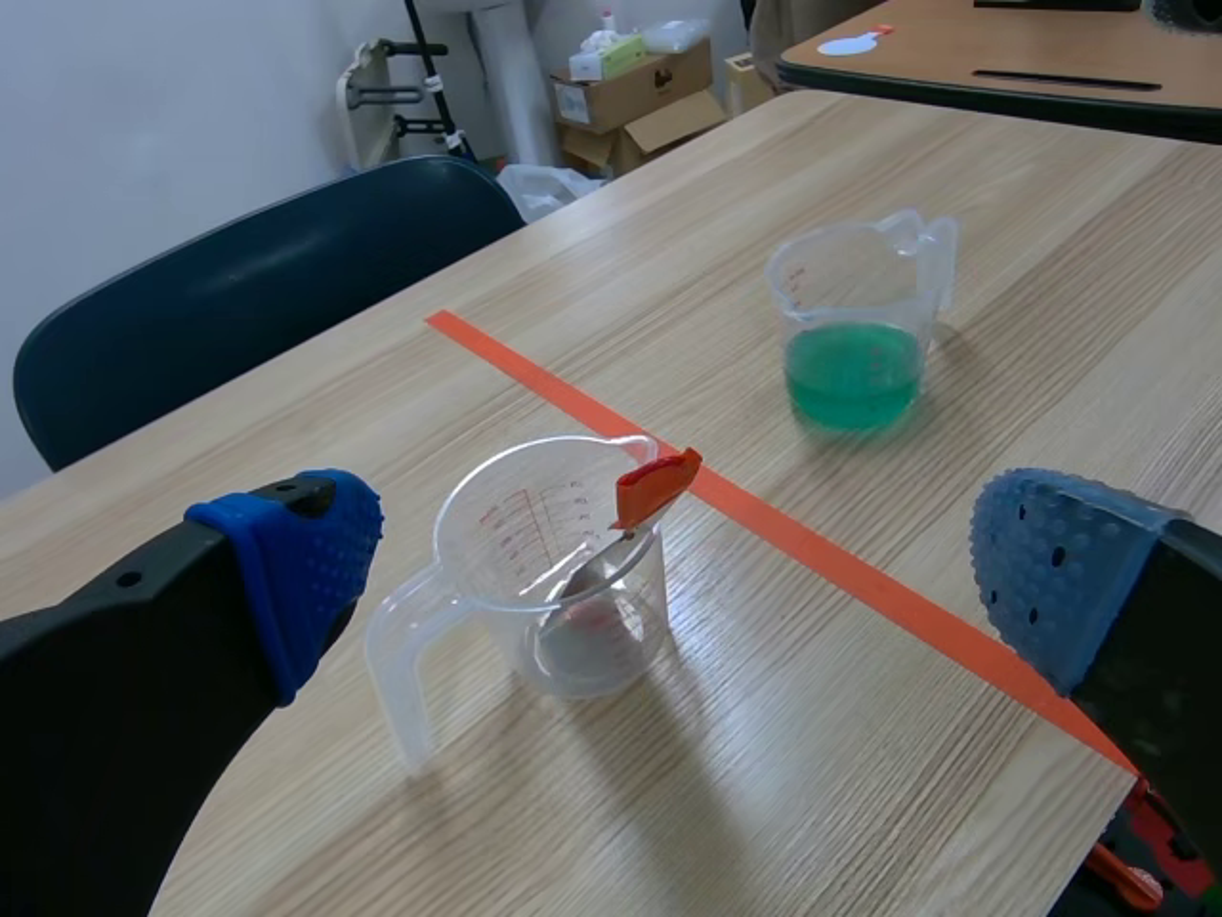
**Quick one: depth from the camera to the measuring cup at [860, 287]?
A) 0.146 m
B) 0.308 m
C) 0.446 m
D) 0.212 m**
C

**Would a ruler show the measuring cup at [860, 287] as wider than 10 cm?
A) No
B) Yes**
A

